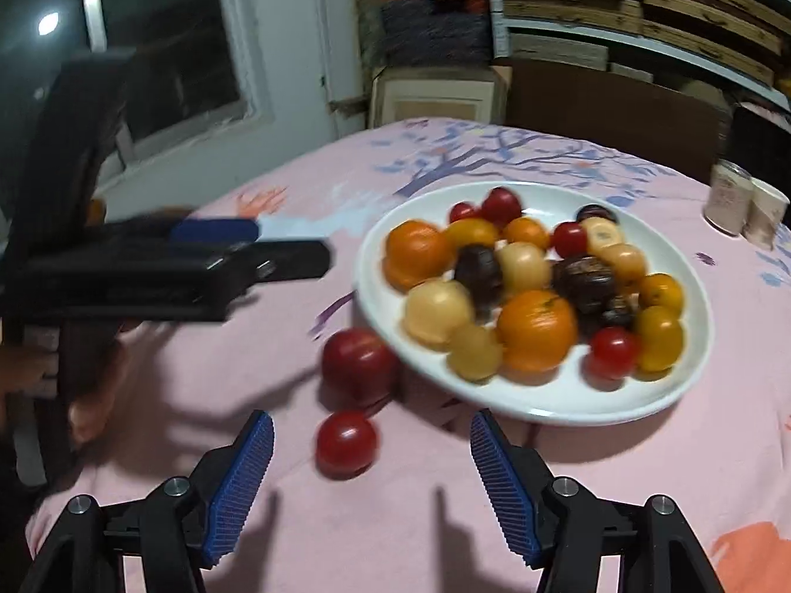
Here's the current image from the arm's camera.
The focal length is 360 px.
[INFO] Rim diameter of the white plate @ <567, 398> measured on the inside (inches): 9.9 inches
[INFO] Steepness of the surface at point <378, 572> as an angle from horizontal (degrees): 0°
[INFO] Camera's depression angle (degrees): 39°
